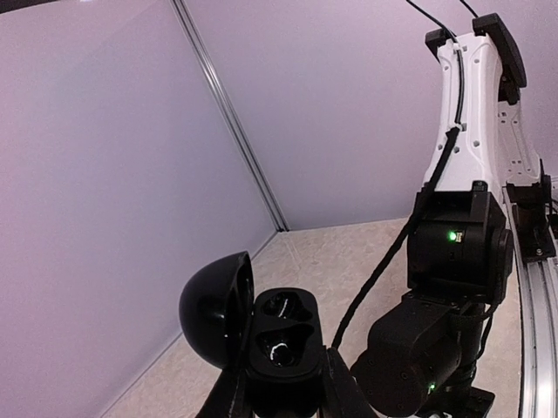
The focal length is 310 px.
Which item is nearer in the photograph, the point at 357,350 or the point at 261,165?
the point at 357,350

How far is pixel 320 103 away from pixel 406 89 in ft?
0.797

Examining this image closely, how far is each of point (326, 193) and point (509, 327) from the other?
0.682 meters

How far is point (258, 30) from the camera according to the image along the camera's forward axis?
784 mm

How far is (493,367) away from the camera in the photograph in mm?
301

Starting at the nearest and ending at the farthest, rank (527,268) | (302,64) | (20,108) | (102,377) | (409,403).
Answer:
(409,403) < (527,268) < (20,108) < (102,377) < (302,64)

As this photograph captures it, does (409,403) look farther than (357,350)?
No

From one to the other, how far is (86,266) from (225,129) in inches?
23.72

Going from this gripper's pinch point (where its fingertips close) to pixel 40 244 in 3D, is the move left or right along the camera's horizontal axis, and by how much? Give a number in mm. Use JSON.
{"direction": "left", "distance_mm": 496}

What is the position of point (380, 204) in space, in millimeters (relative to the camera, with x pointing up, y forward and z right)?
(16, 874, 296)

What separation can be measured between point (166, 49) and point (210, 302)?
95.0cm

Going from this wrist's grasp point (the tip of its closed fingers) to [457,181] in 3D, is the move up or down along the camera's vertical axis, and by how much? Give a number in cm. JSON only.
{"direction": "up", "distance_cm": 7.3}

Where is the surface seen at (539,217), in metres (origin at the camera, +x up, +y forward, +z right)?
(-0.014, 0.430, 0.481)

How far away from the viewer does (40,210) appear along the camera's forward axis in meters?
0.509

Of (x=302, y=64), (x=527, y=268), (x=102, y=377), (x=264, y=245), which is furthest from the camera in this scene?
(x=264, y=245)

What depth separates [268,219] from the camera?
1077 mm

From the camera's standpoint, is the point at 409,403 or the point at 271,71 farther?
the point at 271,71

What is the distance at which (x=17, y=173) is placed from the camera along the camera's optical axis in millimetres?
472

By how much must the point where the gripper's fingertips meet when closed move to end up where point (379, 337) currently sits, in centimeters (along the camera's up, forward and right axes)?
(-3.0, 8.3, 6.2)

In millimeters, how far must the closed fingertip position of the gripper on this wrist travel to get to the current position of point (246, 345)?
24

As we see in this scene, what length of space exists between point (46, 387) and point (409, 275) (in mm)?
706

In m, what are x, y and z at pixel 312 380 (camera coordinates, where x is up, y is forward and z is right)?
(-0.043, 0.068, 0.008)

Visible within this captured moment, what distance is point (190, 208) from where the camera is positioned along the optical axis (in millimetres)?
826

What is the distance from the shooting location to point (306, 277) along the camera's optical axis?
0.718 meters

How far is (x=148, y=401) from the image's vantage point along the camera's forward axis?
1.647 ft

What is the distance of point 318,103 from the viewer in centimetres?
81.8

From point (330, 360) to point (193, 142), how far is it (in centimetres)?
86.1
